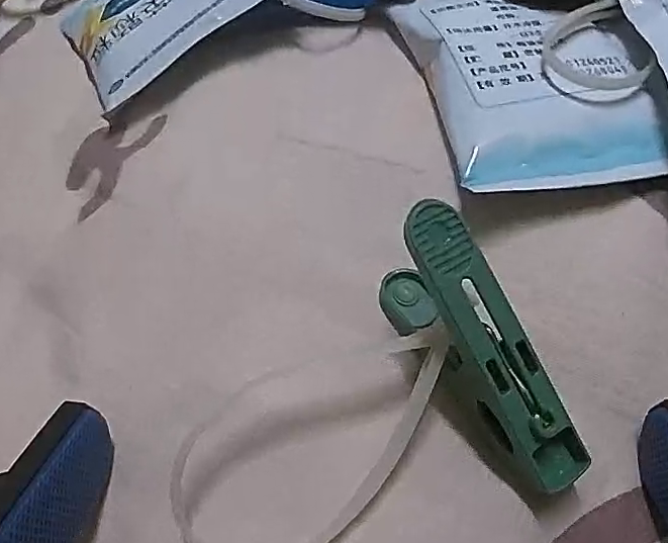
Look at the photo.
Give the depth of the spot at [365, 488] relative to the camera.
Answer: about 10.2 centimeters
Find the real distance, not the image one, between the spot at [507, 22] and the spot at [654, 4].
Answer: about 4.0 centimeters
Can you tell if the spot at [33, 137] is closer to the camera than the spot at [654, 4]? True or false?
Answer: false
